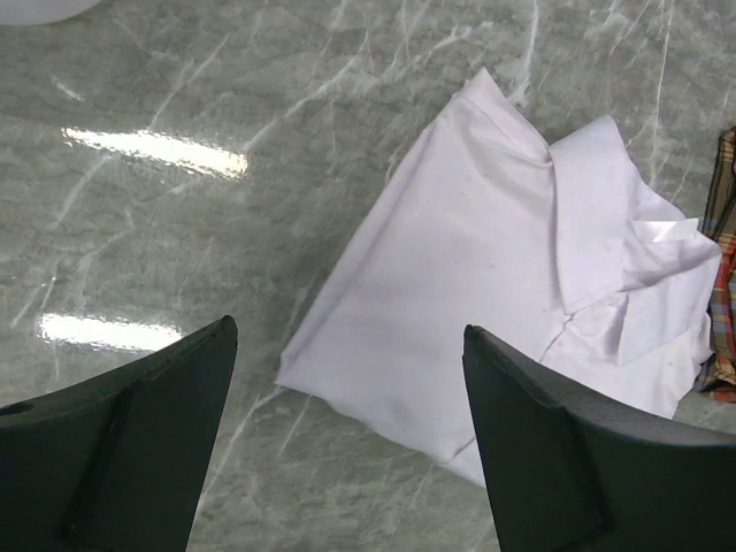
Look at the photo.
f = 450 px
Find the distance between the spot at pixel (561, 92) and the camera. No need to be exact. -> 29cm
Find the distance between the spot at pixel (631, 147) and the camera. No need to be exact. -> 32cm
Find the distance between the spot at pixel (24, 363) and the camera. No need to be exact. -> 23cm
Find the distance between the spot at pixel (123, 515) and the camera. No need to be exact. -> 8cm
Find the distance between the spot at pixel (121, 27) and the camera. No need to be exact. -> 22cm
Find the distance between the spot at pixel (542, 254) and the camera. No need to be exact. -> 29cm
